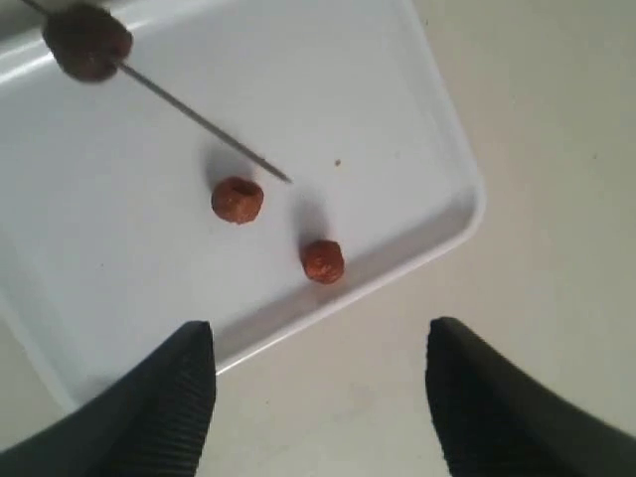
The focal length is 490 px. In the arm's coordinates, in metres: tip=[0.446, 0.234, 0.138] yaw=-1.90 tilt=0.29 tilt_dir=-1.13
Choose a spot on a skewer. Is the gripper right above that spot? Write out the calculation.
Skewer: at (124, 67)
Spot straight below the gripper: (256, 234)
Error right in the image ≈ -0.064 m
Error up in the image ≈ 0.086 m
Image right, in the arm's axes = (cos(yaw), sin(yaw)) = (cos(-1.90), sin(-1.90)) = (-0.323, -0.946)
Image up, in the arm's axes = (-sin(yaw), cos(yaw)) = (0.946, -0.323)
Move = error right × image right + error up × image up = -0.064 × (-0.323, -0.946) + 0.086 × (0.946, -0.323) = (0.102, 0.033) m
Goal = tip + move = (0.446, 0.234) + (0.102, 0.033) = (0.548, 0.267) m
Length of the move = √(0.102² + 0.033²) = 0.107 m
Lined up (within 0.02 m)? 0.107 ≥ 0.02, so no
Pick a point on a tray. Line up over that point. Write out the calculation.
Tray: at (117, 253)
Spot straight below the gripper: (256, 234)
Error right in the image ≈ -0.071 m
Error up in the image ≈ -0.007 m
Image right, in the arm's axes = (cos(yaw), sin(yaw)) = (cos(-1.90), sin(-1.90)) = (-0.323, -0.946)
Image up, in the arm's axes = (-sin(yaw), cos(yaw)) = (0.946, -0.323)
Move = error right × image right + error up × image up = -0.071 × (-0.323, -0.946) + (-0.007) × (0.946, -0.323) = (0.016, 0.069) m
Goal = tip + move = (0.446, 0.234) + (0.016, 0.069) = (0.462, 0.303) m
Length of the move = √(0.016² + 0.069²) = 0.071 m
Lined up to begin with (within 0.02 m)? 0.071 ≥ 0.02, so no
